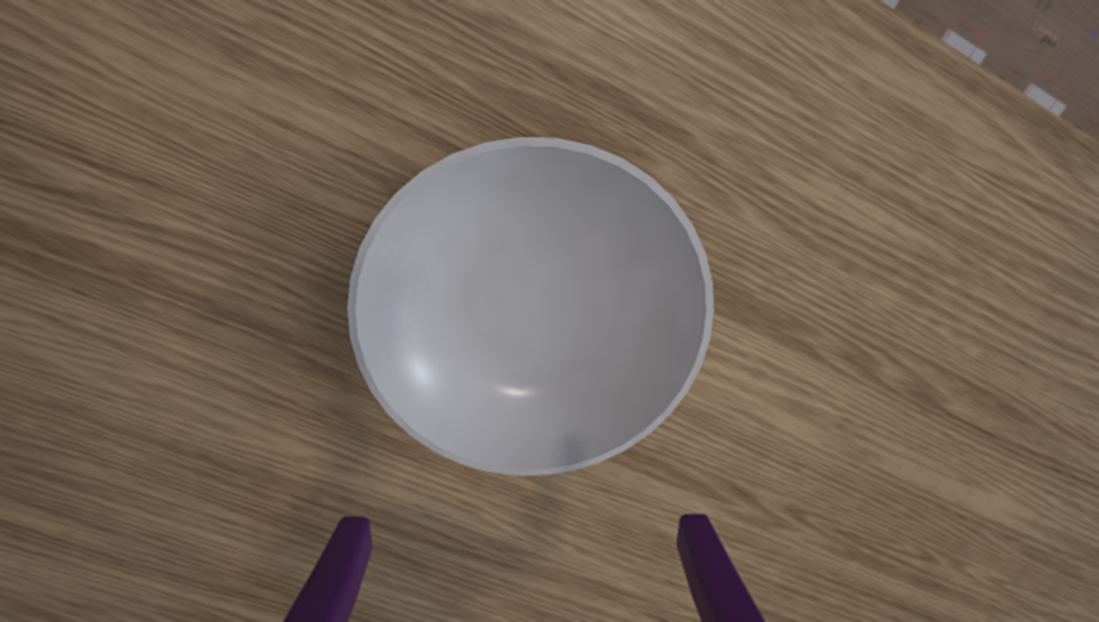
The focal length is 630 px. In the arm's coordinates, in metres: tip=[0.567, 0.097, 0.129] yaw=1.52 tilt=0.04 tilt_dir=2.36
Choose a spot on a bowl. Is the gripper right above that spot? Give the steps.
Bowl: at (530, 306)
Spot straight below the gripper: (518, 320)
Error right in the image ≈ 0.006 m
Error up in the image ≈ 0.006 m
Image right, in the arm's axes = (cos(yaw), sin(yaw)) = (cos(1.52), sin(1.52)) = (0.051, 0.999)
Image up, in the arm's axes = (-sin(yaw), cos(yaw)) = (-0.999, 0.051)
Move = error right · image right + error up · image up = 0.006 · (0.051, 0.999) + 0.006 · (-0.999, 0.051) = (-0.006, 0.006) m
Goal = tip + move = (0.567, 0.097) + (-0.006, 0.006) = (0.561, 0.103) m
Distance to move = √((-0.006)² + 0.006²) = 0.008 m
Lined up (within 0.02 m)? 0.008 < 0.02, so yes
